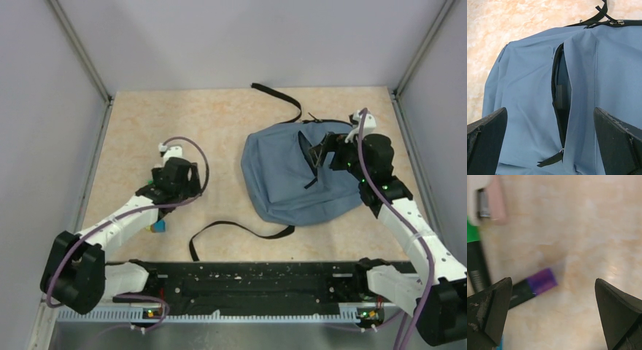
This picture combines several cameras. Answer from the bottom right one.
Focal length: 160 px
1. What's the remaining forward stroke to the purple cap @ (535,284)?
2.3cm
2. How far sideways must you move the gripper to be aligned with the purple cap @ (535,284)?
2.1cm to the left
